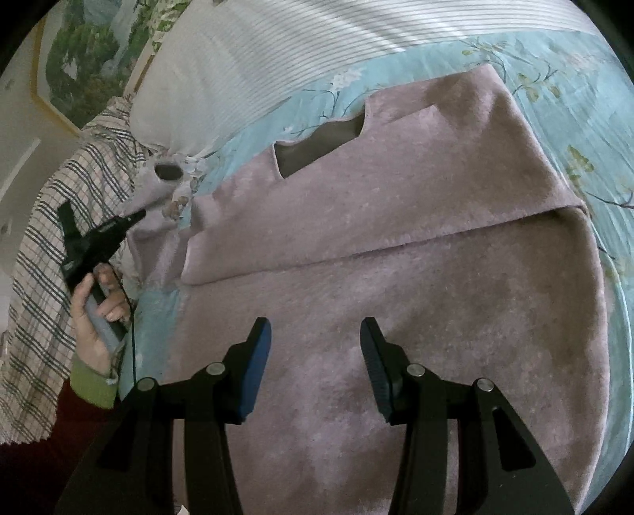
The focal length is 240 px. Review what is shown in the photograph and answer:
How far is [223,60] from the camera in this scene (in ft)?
1.156

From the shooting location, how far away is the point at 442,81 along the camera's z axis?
192 millimetres

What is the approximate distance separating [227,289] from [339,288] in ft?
0.485

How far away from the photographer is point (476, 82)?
152mm

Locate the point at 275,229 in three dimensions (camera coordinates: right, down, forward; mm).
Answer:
(-41, -35, 266)

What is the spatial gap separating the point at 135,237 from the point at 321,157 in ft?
1.058

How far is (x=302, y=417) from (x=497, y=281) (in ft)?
0.494

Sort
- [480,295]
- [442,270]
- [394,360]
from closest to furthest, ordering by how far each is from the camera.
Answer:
[394,360] < [480,295] < [442,270]

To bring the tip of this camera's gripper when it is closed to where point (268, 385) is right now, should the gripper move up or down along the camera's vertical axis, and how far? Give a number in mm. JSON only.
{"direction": "down", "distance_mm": 63}

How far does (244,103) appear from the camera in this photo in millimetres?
456

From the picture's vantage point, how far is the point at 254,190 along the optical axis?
1.152 ft

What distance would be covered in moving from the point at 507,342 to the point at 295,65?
20.36 inches

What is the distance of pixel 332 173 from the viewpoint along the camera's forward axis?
25.3 cm

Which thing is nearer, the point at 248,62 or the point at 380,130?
the point at 380,130

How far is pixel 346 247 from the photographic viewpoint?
0.197 m

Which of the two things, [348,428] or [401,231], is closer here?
[348,428]

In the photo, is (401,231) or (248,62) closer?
(401,231)

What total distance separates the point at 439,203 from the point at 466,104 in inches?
4.89

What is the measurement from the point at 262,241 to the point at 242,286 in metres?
0.055

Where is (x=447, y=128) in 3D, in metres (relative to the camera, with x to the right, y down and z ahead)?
(0.128, -0.127, 0.182)

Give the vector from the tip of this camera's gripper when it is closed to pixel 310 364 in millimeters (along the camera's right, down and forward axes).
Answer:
(-3, 38, 36)

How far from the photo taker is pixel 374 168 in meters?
0.220

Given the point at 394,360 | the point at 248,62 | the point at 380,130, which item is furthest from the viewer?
the point at 248,62

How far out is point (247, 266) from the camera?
0.855 ft

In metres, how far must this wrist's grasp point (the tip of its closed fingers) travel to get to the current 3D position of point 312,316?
0.058

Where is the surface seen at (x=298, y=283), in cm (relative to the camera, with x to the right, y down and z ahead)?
(-1.3, 2.0, 21.2)

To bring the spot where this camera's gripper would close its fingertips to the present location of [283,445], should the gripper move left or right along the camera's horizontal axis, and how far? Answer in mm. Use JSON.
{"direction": "left", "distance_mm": 22}
